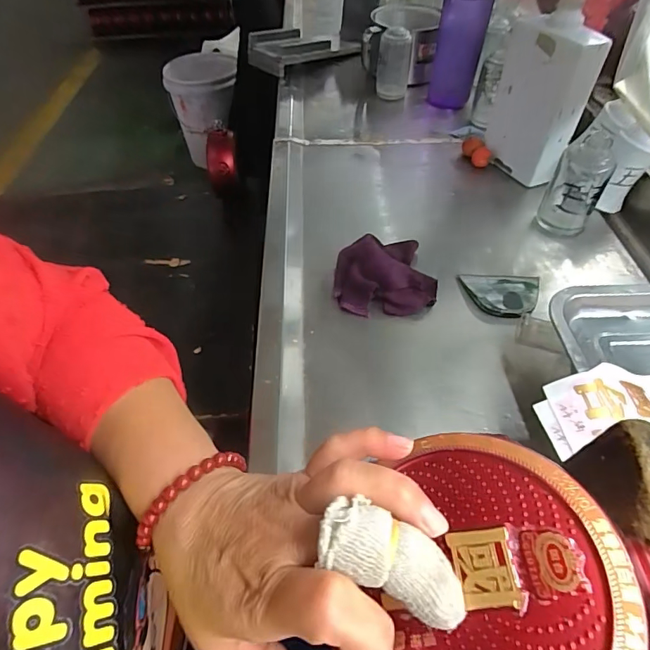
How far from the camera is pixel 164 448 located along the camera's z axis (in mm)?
251

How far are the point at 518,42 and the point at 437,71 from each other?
10.50 inches

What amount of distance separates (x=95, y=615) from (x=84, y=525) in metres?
0.040

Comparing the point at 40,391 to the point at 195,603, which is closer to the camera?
the point at 195,603

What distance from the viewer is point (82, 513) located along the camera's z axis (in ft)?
0.724

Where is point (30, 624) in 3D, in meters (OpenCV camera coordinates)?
(-0.120, 0.122, 0.181)

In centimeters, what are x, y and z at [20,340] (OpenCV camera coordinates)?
(-17.8, 0.9, 25.9)

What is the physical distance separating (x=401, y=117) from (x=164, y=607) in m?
0.743

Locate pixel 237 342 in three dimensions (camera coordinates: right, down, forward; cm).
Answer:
(-14.3, 2.9, 72.5)

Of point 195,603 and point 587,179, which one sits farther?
point 587,179

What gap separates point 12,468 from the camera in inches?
7.94

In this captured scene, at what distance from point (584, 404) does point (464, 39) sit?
66.5cm

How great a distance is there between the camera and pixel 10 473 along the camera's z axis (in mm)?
199

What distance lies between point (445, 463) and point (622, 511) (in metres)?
0.087

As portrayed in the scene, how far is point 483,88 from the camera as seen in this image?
2.281ft

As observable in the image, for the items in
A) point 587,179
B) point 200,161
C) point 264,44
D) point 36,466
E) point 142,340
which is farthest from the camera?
point 200,161

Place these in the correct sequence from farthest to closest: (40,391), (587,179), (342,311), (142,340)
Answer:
(587,179) → (342,311) → (142,340) → (40,391)

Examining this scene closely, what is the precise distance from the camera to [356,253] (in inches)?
18.61

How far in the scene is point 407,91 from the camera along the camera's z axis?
791 millimetres

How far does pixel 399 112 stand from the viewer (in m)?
0.779

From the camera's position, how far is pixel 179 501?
0.749 feet

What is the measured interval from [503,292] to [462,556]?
0.326m

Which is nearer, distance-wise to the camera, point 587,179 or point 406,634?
point 406,634
